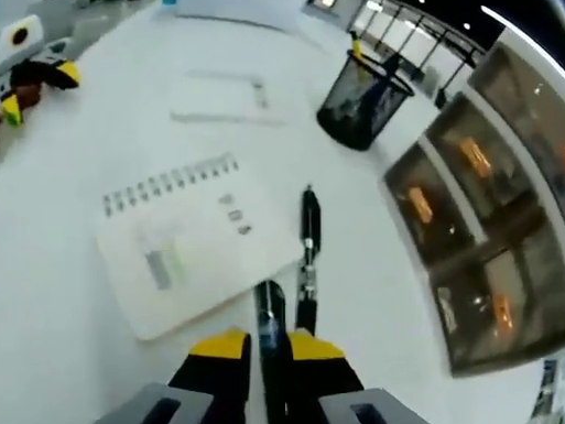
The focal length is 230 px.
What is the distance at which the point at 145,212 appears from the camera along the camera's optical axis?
0.403ft

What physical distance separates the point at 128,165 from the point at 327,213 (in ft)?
0.539

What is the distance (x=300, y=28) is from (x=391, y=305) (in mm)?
954

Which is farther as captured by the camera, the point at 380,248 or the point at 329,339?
the point at 380,248

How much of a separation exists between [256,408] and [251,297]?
0.068 m

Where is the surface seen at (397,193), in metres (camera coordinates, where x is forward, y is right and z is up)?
(0.218, 0.117, 0.020)

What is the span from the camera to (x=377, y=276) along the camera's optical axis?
0.173m

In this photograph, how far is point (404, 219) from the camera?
0.685 feet

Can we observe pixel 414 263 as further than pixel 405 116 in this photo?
No

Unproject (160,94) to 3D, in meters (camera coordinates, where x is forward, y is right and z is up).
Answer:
(0.207, -0.131, 0.132)

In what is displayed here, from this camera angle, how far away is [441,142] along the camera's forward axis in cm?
16.6

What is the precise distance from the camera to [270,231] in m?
0.148

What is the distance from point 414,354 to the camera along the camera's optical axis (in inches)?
5.68

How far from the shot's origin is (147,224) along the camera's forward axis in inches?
4.70

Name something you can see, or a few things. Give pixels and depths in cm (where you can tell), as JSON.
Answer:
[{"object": "white desk", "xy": [56, 282]}, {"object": "spiral notebook", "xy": [183, 245], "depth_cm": 12.2}, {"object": "black mesh pen cup", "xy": [362, 101]}]

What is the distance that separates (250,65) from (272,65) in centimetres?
4.5

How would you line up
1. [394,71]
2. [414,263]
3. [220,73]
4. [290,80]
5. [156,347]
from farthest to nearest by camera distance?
[290,80] > [220,73] > [394,71] > [414,263] > [156,347]

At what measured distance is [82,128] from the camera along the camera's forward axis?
0.150 metres
